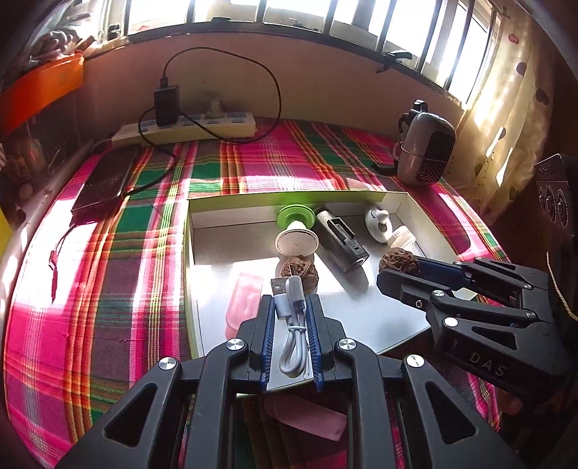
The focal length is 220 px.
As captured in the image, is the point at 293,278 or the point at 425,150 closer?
the point at 293,278

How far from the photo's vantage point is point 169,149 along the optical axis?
288 mm

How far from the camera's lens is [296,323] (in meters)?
0.11

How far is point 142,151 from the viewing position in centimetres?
27.6

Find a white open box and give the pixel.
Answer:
(193, 253)

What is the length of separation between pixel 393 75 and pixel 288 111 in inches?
11.32

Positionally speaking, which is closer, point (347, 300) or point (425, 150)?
point (347, 300)

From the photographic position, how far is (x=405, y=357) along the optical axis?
6.7cm

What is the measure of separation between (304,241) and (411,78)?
567mm

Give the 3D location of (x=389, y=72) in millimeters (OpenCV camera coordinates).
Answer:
(243, -417, 375)

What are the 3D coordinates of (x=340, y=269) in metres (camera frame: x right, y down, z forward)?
(0.044, 0.021, 0.189)

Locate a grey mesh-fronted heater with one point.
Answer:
(426, 148)

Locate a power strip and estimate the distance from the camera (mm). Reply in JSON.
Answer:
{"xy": [187, 128], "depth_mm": 294}

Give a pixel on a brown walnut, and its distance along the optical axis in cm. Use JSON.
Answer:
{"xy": [399, 262], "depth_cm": 14.3}

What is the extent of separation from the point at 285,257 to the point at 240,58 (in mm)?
406

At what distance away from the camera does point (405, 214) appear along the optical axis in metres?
0.25

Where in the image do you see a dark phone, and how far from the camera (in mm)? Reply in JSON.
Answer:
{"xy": [102, 180], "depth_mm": 198}

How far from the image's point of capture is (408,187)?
332mm

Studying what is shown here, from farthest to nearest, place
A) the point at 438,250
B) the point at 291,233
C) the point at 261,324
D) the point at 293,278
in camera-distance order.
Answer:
the point at 438,250, the point at 291,233, the point at 293,278, the point at 261,324

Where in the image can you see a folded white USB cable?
[291,318]

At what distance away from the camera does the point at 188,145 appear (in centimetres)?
30.0

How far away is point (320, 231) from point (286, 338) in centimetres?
9.7

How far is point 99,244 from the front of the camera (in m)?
0.16
